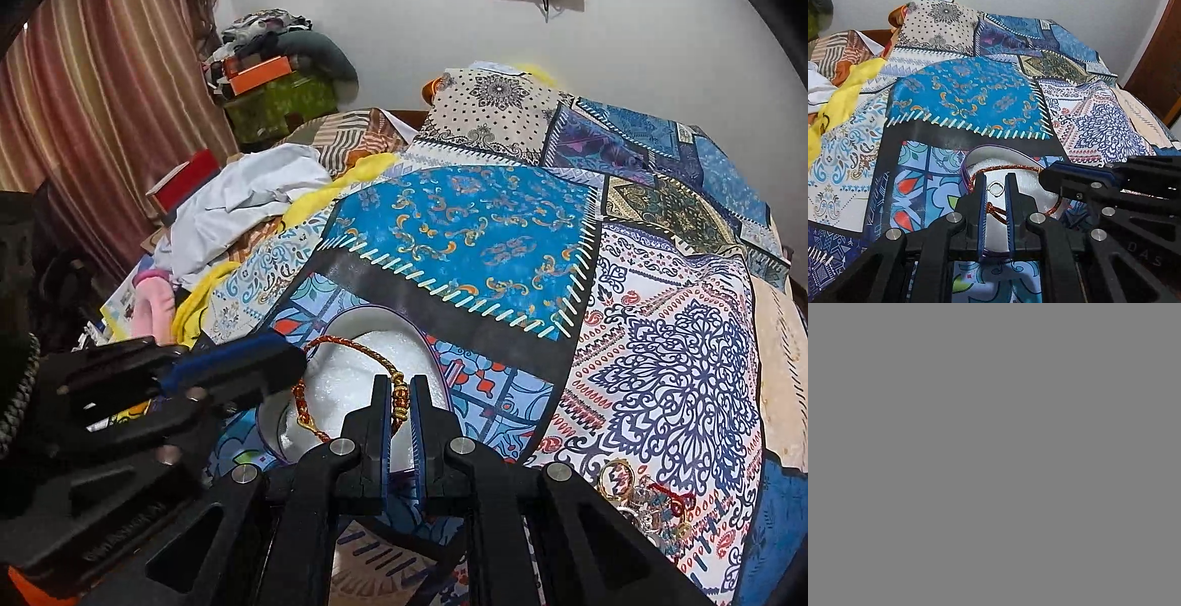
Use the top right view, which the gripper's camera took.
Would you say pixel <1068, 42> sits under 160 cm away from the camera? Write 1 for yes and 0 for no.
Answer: 1
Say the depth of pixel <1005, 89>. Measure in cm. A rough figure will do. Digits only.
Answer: 29
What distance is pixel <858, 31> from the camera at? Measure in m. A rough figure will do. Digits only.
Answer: 0.60
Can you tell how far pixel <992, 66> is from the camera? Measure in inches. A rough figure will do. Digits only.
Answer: 15
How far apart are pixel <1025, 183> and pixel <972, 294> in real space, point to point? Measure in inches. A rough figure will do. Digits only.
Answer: 4
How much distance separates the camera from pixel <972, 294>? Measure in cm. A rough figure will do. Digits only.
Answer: 12
